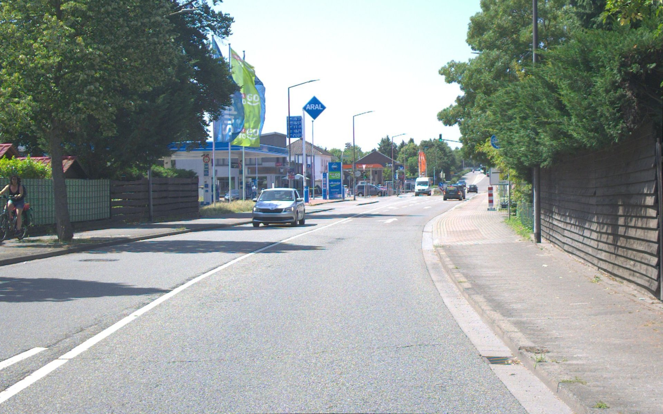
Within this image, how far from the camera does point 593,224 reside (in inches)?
803

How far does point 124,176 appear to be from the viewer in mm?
44450

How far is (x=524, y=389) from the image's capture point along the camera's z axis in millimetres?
8853

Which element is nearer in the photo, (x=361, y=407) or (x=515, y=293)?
(x=361, y=407)

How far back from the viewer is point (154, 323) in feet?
41.4

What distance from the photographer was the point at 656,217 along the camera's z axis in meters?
14.2

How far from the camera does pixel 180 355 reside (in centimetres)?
1029

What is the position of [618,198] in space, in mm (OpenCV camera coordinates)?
(4262, -60, 17438)

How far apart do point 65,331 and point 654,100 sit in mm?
7672

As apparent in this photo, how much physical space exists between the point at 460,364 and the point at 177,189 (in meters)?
42.5

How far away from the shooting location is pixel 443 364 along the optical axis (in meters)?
10.0

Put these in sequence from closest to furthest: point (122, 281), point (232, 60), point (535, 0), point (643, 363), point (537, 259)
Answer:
point (643, 363)
point (122, 281)
point (537, 259)
point (535, 0)
point (232, 60)

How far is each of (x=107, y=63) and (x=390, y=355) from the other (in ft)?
61.5

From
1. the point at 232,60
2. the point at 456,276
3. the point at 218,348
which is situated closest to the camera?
the point at 218,348

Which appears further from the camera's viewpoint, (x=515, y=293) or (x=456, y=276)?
(x=456, y=276)

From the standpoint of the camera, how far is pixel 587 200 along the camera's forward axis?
21.4 metres

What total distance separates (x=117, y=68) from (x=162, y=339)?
61.6 feet

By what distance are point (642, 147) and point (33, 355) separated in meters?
8.38

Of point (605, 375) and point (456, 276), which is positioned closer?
point (605, 375)

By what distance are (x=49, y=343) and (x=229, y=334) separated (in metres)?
1.79

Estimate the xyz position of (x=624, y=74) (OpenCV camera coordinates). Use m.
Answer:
(3.43, -1.49, 13.73)

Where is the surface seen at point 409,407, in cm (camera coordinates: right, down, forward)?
(54, 138, 801)

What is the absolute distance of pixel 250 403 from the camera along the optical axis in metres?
8.04
